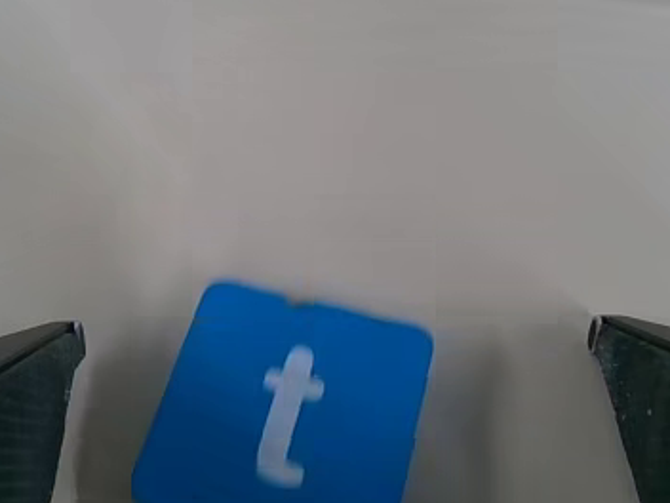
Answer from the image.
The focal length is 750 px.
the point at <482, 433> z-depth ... 108 mm
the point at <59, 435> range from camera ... 86 mm
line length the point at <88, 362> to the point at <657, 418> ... 79 mm
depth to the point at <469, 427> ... 108 mm
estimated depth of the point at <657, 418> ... 86 mm
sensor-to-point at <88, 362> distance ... 113 mm
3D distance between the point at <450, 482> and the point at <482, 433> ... 9 mm
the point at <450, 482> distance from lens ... 105 mm
